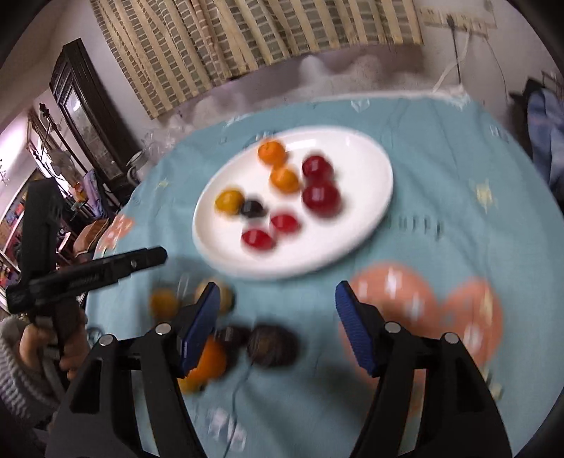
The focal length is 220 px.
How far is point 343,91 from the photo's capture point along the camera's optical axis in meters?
0.802

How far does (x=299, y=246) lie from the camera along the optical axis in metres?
0.222

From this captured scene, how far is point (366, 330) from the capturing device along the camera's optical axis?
0.073 metres

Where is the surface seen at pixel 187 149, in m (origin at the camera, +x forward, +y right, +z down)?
(0.558, -0.267, -0.234)

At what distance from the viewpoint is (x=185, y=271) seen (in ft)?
0.861

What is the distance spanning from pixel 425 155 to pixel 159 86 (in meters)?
1.214

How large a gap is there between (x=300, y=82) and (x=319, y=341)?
3.326 ft

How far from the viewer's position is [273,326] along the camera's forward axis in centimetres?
16.1

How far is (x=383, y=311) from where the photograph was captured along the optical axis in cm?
15.2

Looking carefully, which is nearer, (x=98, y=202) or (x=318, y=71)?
(x=318, y=71)

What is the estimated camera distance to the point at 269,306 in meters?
0.195

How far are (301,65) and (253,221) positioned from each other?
86.7cm

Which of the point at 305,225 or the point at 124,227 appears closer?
the point at 305,225

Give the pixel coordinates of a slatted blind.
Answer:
(267,31)

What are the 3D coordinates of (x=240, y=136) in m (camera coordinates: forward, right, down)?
(0.461, -0.089, -0.217)

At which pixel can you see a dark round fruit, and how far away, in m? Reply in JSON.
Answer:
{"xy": [275, 346], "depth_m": 0.146}

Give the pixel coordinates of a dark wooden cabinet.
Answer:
(82, 116)

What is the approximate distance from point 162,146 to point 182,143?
1.932 ft

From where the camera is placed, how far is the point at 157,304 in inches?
8.35

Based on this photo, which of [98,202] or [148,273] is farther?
[98,202]
